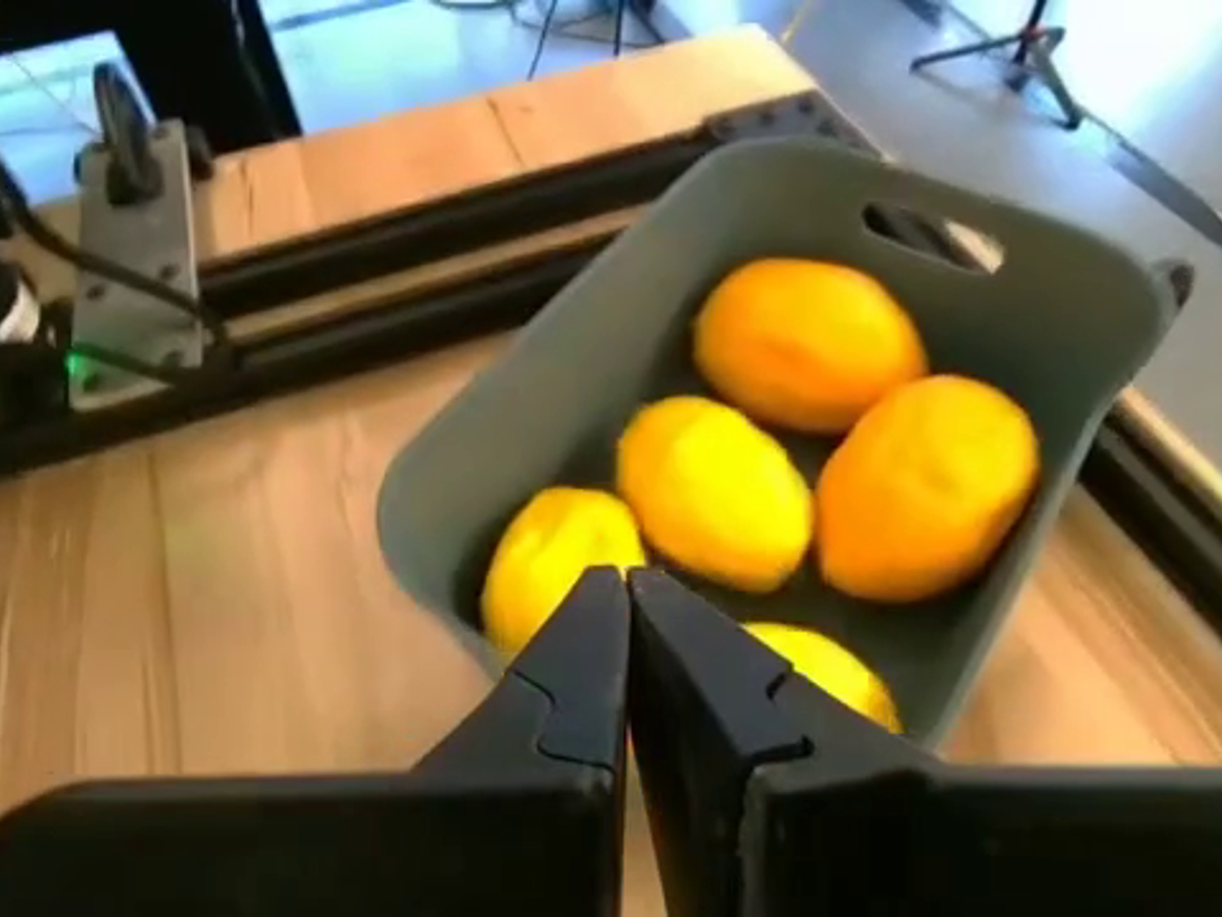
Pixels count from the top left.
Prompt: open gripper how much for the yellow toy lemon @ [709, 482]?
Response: 6.3 centimeters

